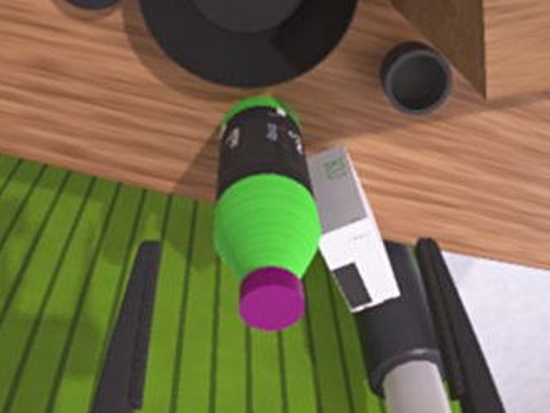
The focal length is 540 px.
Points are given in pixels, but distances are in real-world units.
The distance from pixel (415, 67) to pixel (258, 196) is 0.16 metres.
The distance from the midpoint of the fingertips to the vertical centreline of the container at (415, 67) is 0.12 metres.
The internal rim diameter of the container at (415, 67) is 0.04 metres.
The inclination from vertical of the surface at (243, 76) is 34°.
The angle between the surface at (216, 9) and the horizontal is 0°.
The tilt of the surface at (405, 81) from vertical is 90°.
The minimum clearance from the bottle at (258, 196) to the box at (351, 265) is 0.01 metres.
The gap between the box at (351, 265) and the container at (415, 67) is 0.05 metres.
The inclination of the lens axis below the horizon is 55°.
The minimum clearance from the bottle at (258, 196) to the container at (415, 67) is 0.06 metres.
